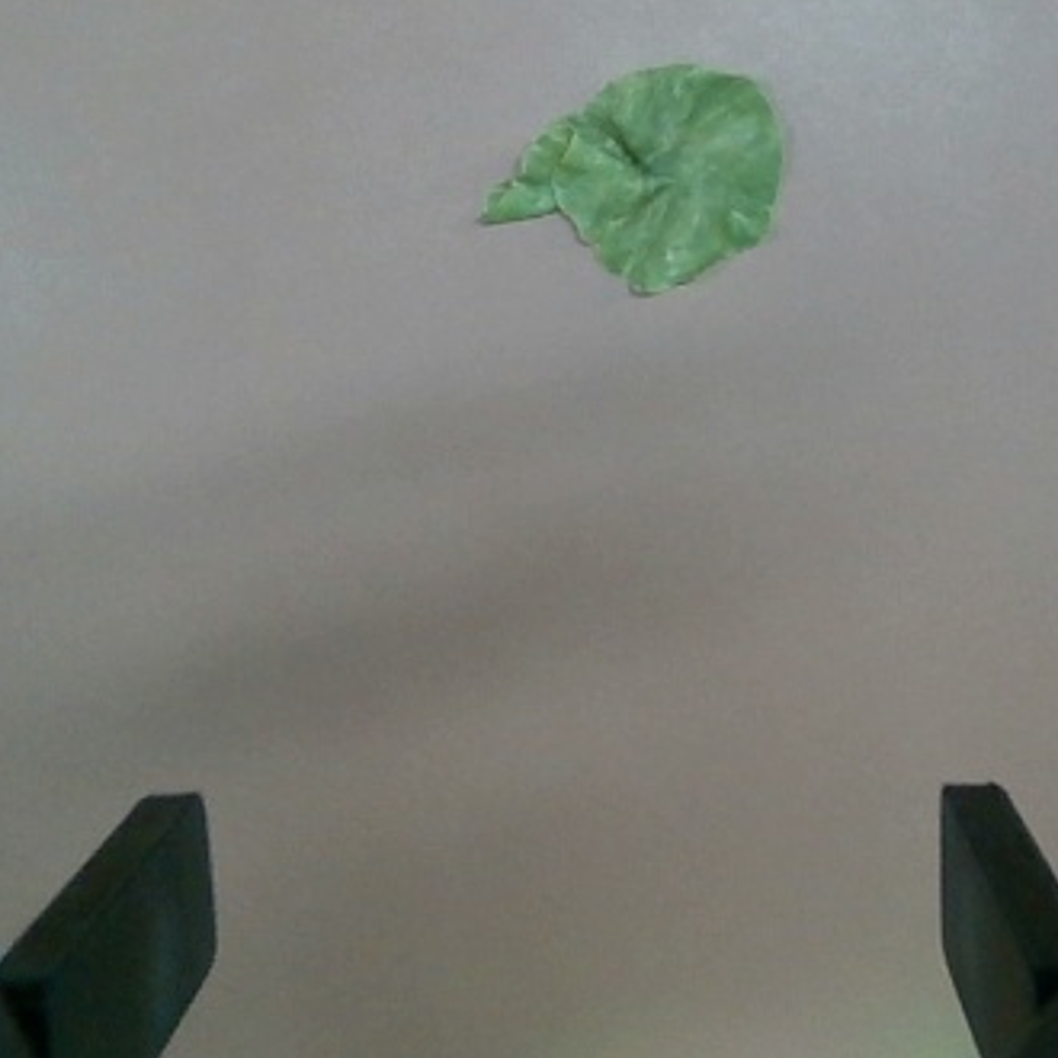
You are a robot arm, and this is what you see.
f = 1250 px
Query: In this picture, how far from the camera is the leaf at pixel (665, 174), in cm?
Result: 60.2 cm
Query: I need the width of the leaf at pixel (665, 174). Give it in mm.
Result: 111 mm
